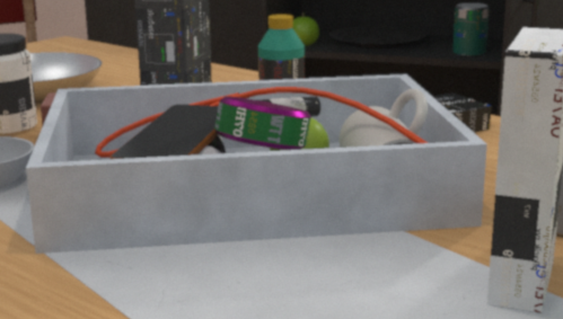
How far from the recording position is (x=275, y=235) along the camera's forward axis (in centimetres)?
76.6

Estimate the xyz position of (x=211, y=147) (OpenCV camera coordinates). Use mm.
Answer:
(-64, -11, 830)

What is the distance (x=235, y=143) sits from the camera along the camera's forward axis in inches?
39.26

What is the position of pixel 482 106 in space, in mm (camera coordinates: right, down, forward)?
(233, -61, 1054)

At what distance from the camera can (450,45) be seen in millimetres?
2164

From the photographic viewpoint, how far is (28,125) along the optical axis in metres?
1.069

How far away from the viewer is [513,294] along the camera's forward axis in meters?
0.641

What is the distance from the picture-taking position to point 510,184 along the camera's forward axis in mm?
617

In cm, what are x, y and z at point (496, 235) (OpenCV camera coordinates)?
(15.0, 5.3, 63.2)

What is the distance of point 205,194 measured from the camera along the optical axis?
29.37 inches

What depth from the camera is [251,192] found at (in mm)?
751

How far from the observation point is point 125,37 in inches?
76.68

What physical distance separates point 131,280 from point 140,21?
0.410m
